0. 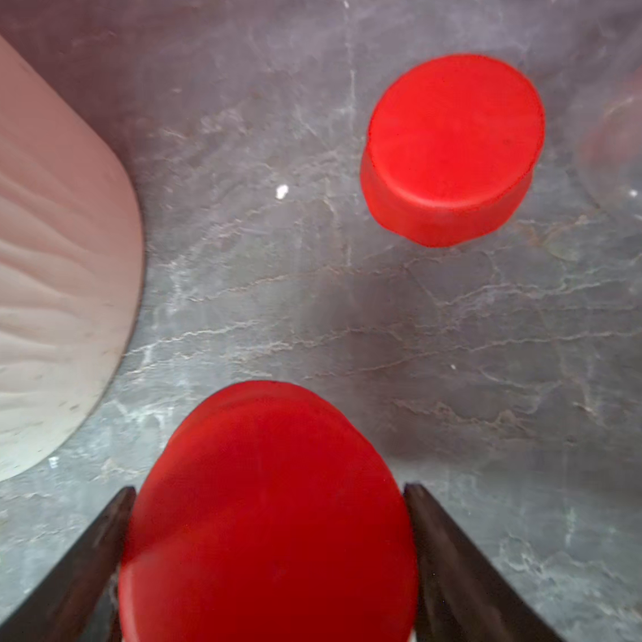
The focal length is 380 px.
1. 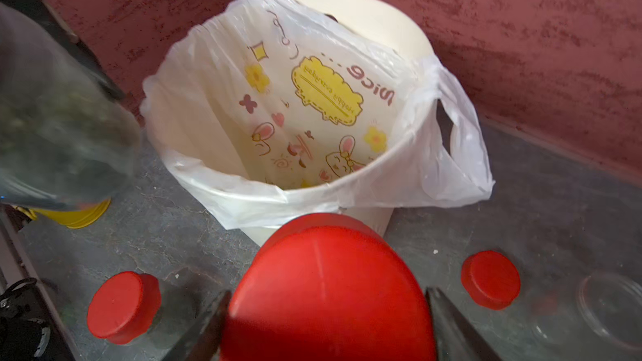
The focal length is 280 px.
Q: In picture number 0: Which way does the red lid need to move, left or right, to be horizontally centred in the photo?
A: left
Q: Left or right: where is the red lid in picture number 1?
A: left
